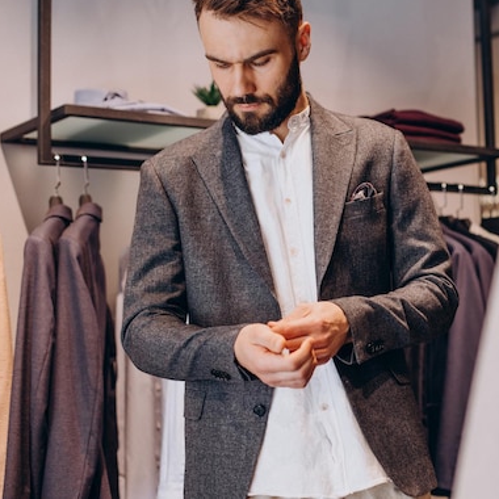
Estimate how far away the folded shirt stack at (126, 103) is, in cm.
249.4
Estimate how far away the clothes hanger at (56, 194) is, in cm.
250.6
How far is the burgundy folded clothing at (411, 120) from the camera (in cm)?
304.7
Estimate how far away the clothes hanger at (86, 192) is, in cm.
258.3
